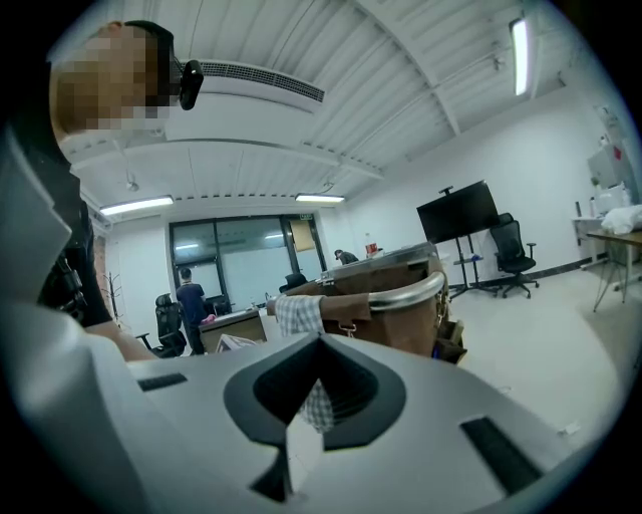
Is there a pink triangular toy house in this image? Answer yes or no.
No
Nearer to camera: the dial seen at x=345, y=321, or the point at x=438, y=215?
This photo doesn't show any dial.
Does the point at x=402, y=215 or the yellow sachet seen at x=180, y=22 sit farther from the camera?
This photo doesn't show any yellow sachet.
